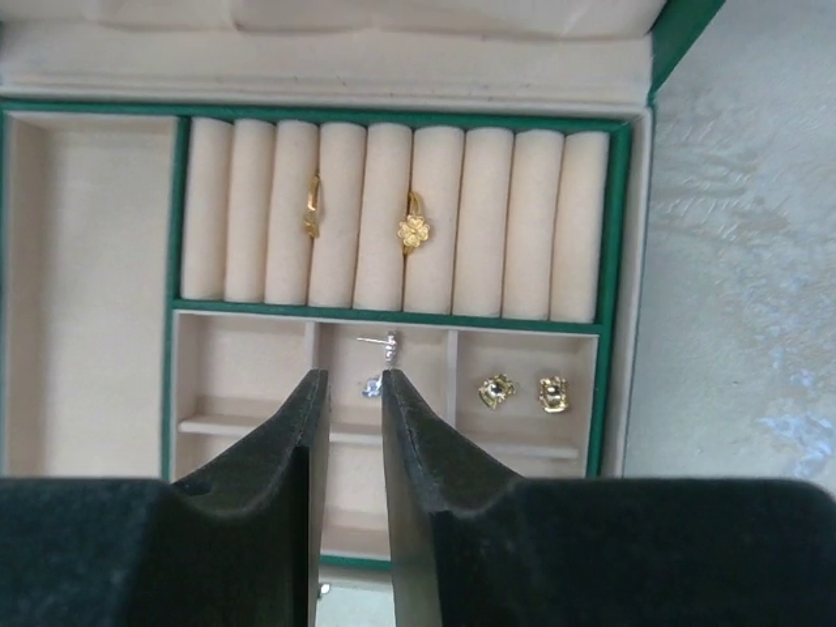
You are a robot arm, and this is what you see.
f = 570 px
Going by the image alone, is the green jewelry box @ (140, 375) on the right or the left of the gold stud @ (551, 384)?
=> left
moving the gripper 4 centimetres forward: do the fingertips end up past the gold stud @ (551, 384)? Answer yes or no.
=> yes
